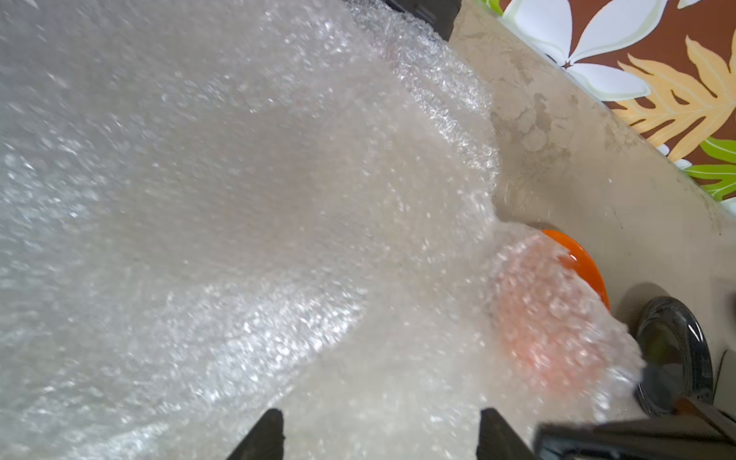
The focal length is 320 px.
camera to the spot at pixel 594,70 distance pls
The spot at pixel 594,70 sits about 444 mm away.
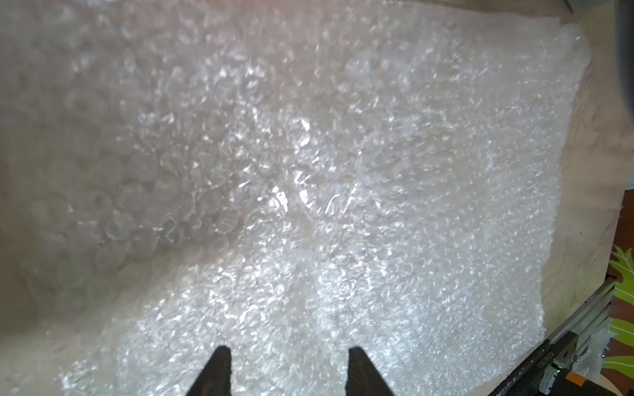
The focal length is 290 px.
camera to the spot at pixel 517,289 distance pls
The spot at pixel 517,289 sits about 331 mm away.
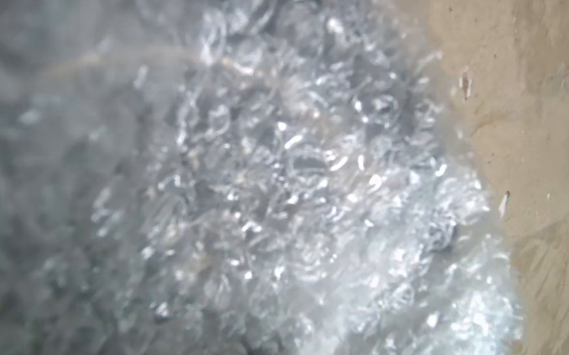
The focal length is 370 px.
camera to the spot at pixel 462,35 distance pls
The spot at pixel 462,35 sits about 116 mm away.
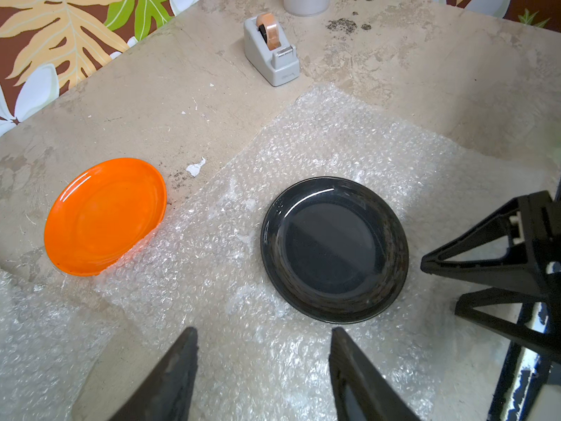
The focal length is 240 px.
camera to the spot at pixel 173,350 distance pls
The spot at pixel 173,350 sits about 76 mm away.
